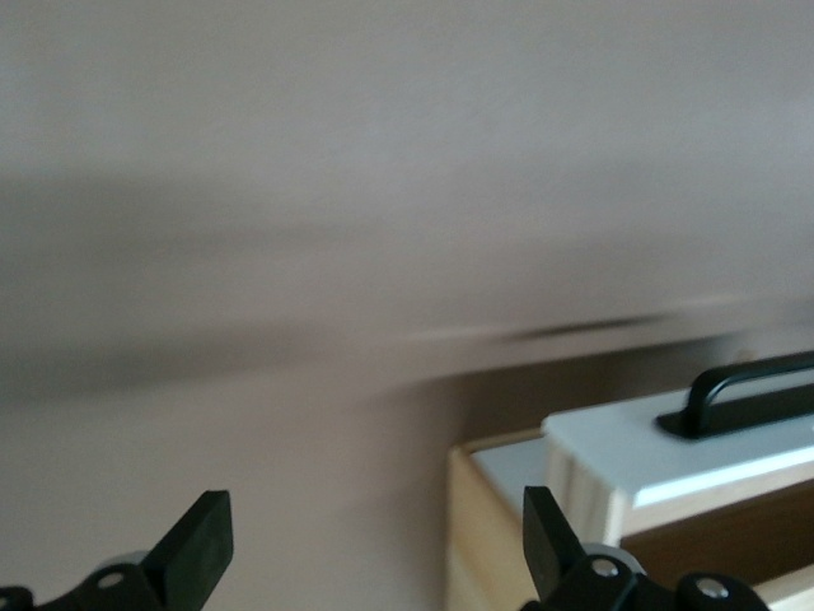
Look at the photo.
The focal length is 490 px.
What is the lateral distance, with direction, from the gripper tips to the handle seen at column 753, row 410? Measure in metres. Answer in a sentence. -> The lateral move that lines the hand up with the handle seen at column 753, row 410 is 0.20 m right.
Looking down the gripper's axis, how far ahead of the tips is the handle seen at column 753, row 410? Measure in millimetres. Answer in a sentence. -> The forward distance from the fingertips along the gripper's pointing direction to the handle seen at column 753, row 410 is 110 mm.
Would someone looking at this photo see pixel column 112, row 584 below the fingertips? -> Yes.
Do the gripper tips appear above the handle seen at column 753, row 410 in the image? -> No.
